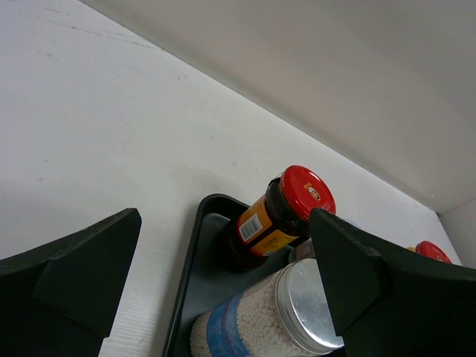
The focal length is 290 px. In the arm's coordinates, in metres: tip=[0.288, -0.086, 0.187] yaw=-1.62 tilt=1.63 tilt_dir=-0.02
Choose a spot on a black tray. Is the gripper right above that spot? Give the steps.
Black tray: at (207, 285)
Where the gripper would land: (121, 315)
Offset right in the image ~ 0.082 m
Offset up in the image ~ 0.045 m
Image right, in the arm's axes = (cos(yaw), sin(yaw)) = (cos(-1.62), sin(-1.62)) = (-0.049, -0.999)
Image up, in the arm's axes = (-sin(yaw), cos(yaw)) = (0.999, -0.049)
Move = offset right * image right + offset up * image up = 0.082 * (-0.049, -0.999) + 0.045 * (0.999, -0.049) = (0.041, -0.084) m
New position = tip + move = (0.288, -0.086) + (0.041, -0.084) = (0.329, -0.170) m
Distance to move = sqrt(0.041**2 + (-0.084)**2) = 0.093 m
Lined up (within 0.02 m)? 0.093 >= 0.02, so no
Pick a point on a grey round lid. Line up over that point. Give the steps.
Grey round lid: at (301, 301)
Where the gripper would land: (121, 315)
Offset right in the image ~ 0.074 m
Offset up in the image ~ -0.020 m (measured in the arm's xy plane; from this camera angle, the point appears above the landing spot)
Image right, in the arm's axes = (cos(yaw), sin(yaw)) = (cos(-1.62), sin(-1.62)) = (-0.049, -0.999)
Image up, in the arm's axes = (-sin(yaw), cos(yaw)) = (0.999, -0.049)
Move = offset right * image right + offset up * image up = 0.074 * (-0.049, -0.999) + (-0.020) * (0.999, -0.049) = (-0.024, -0.073) m
New position = tip + move = (0.288, -0.086) + (-0.024, -0.073) = (0.264, -0.159) m
Distance to move = sqrt((-0.024)**2 + (-0.073)**2) = 0.077 m
Lined up already (within 0.02 m)? 0.077 >= 0.02, so no
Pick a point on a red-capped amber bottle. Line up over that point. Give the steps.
Red-capped amber bottle: at (277, 219)
Where the gripper would land: (121, 315)
Offset right in the image ~ 0.099 m
Offset up in the image ~ 0.077 m
Image right, in the arm's axes = (cos(yaw), sin(yaw)) = (cos(-1.62), sin(-1.62)) = (-0.049, -0.999)
Image up, in the arm's axes = (-sin(yaw), cos(yaw)) = (0.999, -0.049)
Move = offset right * image right + offset up * image up = 0.099 * (-0.049, -0.999) + 0.077 * (0.999, -0.049) = (0.072, -0.103) m
New position = tip + move = (0.288, -0.086) + (0.072, -0.103) = (0.360, -0.189) m
Distance to move = sqrt(0.072**2 + (-0.103)**2) = 0.126 m
Lined up already (within 0.02 m)? 0.126 >= 0.02, so no
